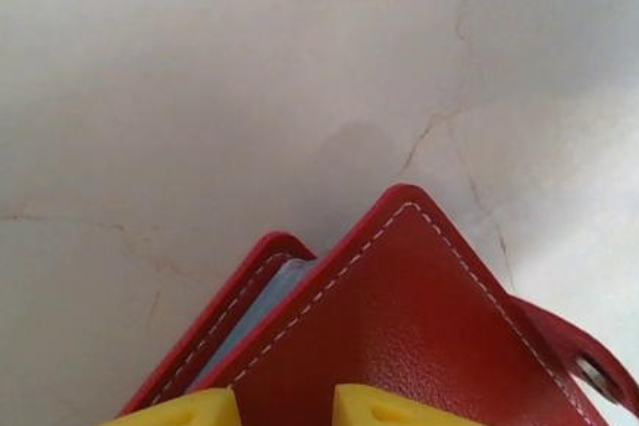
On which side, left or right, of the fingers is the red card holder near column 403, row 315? right
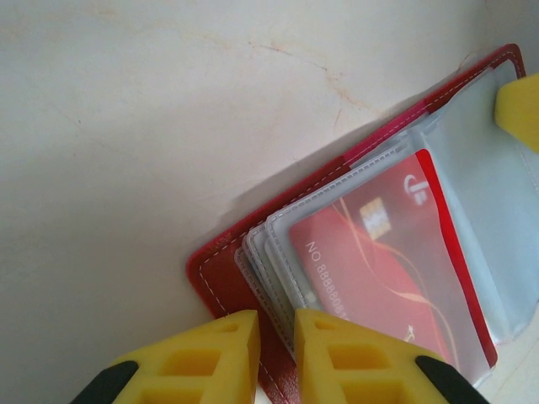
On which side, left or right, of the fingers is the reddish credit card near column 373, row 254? right
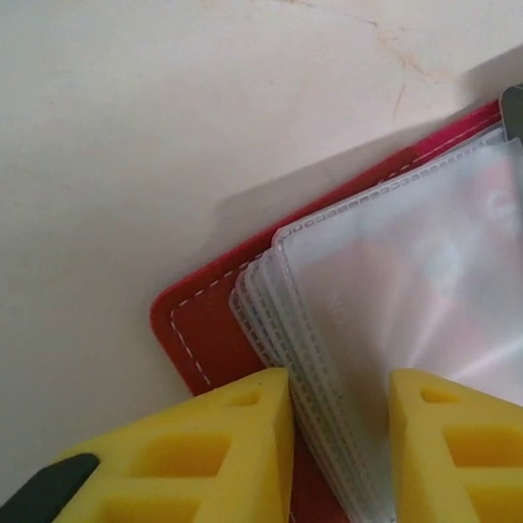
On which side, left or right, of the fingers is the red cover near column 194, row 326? left
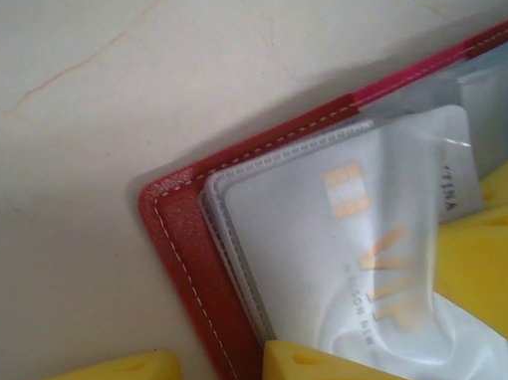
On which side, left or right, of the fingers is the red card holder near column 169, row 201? left
